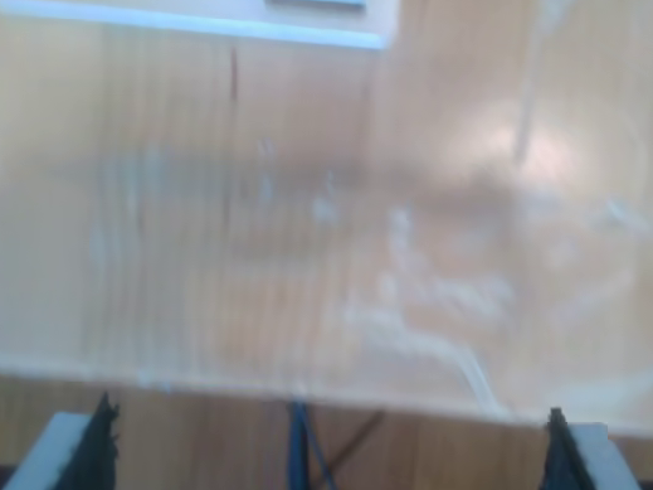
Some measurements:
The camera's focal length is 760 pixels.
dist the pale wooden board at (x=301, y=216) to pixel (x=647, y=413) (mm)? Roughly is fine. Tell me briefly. 129 mm or so.
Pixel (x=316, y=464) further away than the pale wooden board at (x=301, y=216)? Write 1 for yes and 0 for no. 1
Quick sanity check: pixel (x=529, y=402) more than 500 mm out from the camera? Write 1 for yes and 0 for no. 0
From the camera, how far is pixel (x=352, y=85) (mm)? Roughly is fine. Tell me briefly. Roughly 239 mm.
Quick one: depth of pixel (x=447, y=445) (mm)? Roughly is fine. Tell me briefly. Depth: 969 mm.
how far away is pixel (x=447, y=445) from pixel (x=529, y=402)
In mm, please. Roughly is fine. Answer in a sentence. It's about 751 mm.
